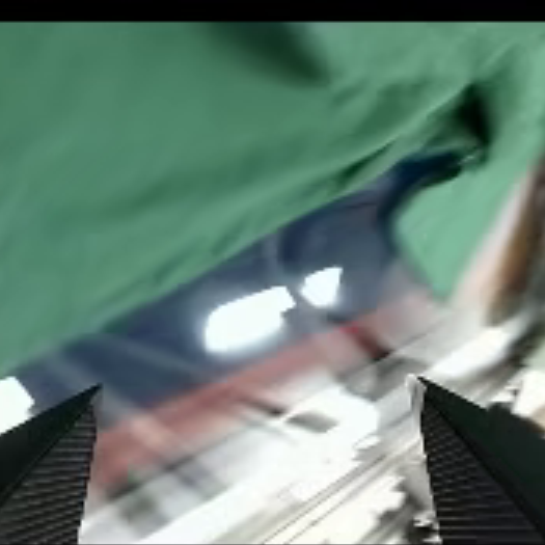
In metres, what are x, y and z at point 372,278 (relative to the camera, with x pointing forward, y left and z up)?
(0.558, -0.074, -0.005)

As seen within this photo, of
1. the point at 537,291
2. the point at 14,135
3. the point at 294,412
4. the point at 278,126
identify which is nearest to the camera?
the point at 14,135

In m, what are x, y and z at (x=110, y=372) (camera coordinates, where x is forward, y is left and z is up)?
(0.379, 0.083, -0.051)

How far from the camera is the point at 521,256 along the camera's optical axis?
80.6cm

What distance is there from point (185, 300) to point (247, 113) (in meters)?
0.104

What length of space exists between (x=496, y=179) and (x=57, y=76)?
0.442 metres

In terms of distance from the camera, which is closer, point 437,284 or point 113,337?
point 113,337

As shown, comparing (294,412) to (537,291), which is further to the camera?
(537,291)

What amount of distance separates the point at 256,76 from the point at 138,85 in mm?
70

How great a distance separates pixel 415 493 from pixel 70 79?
559mm

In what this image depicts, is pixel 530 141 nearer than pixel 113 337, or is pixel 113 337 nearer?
pixel 113 337

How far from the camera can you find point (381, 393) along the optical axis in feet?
2.172

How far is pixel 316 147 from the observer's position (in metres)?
0.416

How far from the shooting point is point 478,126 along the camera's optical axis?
1.827 feet

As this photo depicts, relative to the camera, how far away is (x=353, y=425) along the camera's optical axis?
64.0cm

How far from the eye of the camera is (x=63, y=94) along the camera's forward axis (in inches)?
11.25

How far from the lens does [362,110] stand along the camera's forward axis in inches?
17.04

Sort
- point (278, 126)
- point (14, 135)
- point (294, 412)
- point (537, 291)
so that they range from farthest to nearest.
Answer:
point (537, 291) > point (294, 412) > point (278, 126) > point (14, 135)

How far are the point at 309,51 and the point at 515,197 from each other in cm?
39.3

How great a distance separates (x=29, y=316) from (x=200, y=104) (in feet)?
0.395

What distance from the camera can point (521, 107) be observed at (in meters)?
0.590

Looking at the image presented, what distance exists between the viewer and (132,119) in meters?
0.313

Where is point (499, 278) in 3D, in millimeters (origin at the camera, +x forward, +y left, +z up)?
(785, -236, -7)
